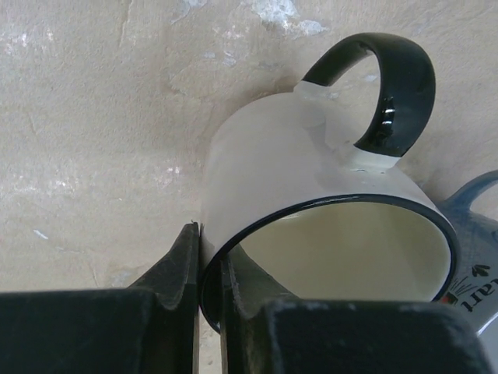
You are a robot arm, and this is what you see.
Seen from the camera, which direction should I sweep my arm to get from the white mug at pixel (310,199) over to the black handle at pixel (407,93): left or right?
Right
Which way would a fan aimed from the black handle at pixel (407,93) at the white mug at pixel (310,199) push the air, right or left as seen by the camera?
Left
In a re-render with exponential distance fog, which would show weaker contrast, the blue-grey mug at pixel (494,280) or the black handle at pixel (407,93)?
The blue-grey mug
Does `assert z(the black handle at pixel (407,93)) >= z(the blue-grey mug at pixel (494,280))` pass, with z the distance along the camera's optical axis?
No
